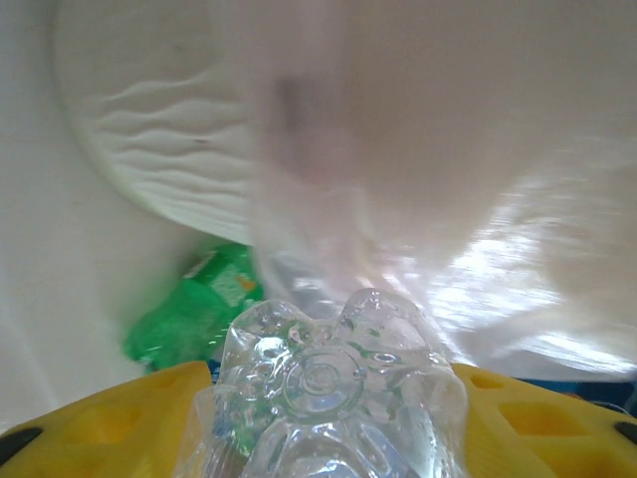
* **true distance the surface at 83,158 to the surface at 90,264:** 0.072 m.
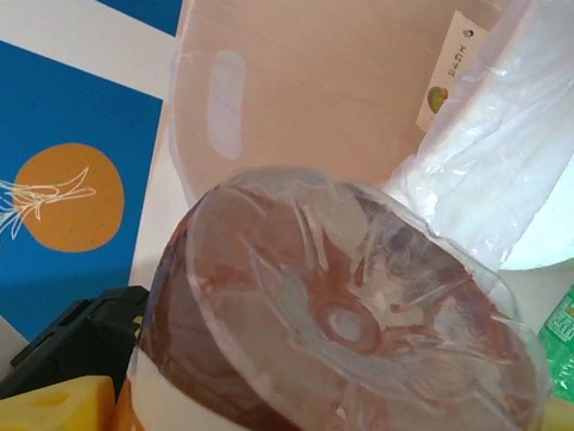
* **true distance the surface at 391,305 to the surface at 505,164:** 0.121 m.
